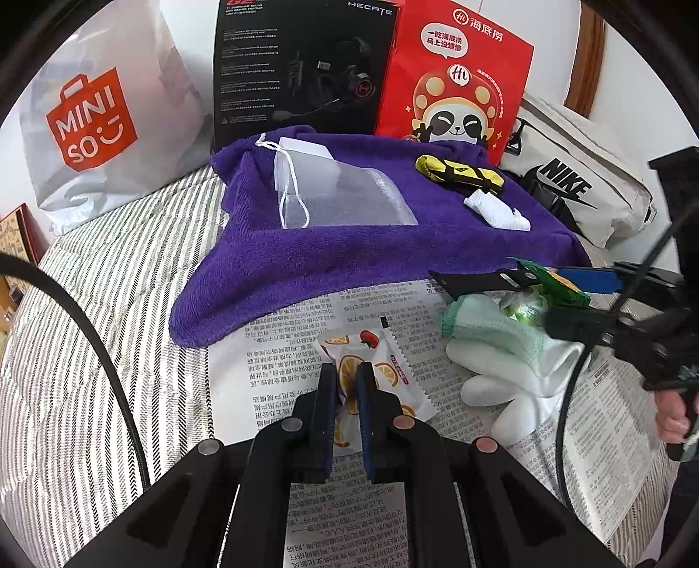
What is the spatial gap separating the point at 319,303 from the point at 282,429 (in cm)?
9.0

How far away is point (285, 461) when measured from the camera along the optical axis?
0.065 m

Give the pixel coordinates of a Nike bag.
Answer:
(577, 184)

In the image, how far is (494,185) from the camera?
262 mm

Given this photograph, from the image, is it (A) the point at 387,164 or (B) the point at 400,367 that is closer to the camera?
(B) the point at 400,367

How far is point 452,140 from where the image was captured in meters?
0.316

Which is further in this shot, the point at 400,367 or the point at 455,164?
the point at 455,164

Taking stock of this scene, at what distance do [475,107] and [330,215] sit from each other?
31.3 cm

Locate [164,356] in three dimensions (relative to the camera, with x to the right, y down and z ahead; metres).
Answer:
(-0.099, 0.029, 0.121)

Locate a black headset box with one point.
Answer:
(305, 69)

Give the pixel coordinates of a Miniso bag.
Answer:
(94, 118)

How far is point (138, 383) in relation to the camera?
10.8cm

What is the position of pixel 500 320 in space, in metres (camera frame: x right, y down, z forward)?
(0.081, 0.009, 0.124)

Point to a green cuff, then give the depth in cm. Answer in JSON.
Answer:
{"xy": [489, 325], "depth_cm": 12.0}

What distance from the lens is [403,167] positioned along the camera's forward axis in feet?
0.994

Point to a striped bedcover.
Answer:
(91, 311)

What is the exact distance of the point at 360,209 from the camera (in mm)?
194

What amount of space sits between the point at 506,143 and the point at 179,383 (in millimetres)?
521

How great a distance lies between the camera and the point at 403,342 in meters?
0.146

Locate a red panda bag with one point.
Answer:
(455, 83)

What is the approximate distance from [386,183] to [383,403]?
0.194 metres

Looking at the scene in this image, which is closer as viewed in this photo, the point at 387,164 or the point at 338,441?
the point at 338,441

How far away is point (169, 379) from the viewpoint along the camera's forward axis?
0.114 meters
